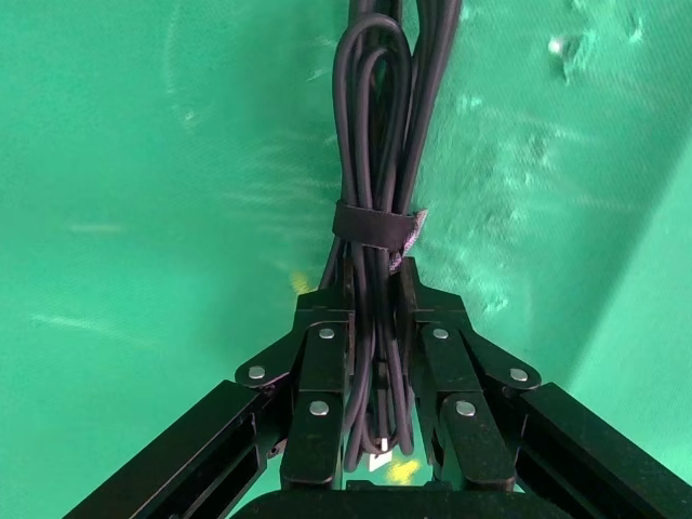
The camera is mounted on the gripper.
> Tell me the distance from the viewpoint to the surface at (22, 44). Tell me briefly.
It's about 14.8 centimeters away.
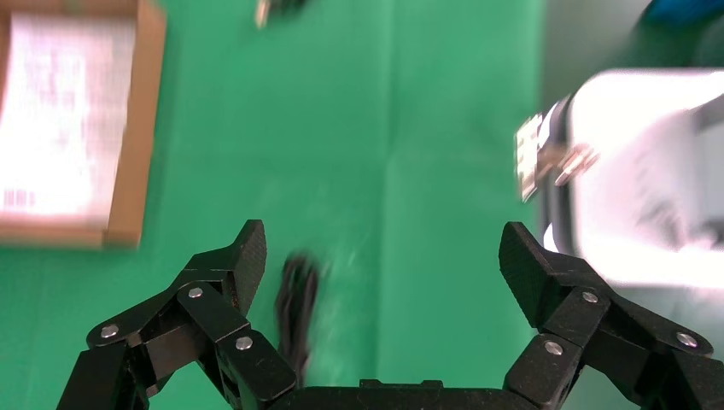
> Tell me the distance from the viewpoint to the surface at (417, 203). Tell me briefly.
It's about 37.8 centimeters away.
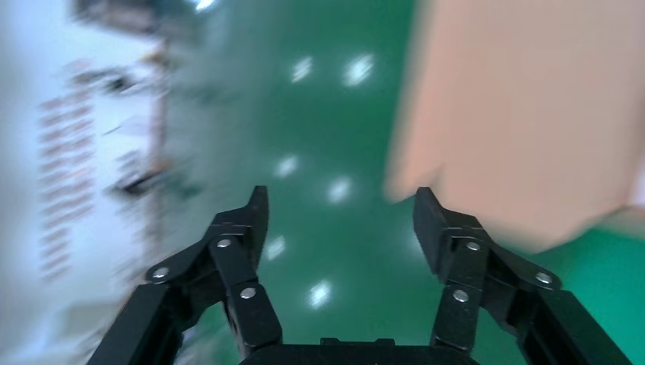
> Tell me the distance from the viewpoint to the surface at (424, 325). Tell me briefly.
It's about 36.5 centimeters away.
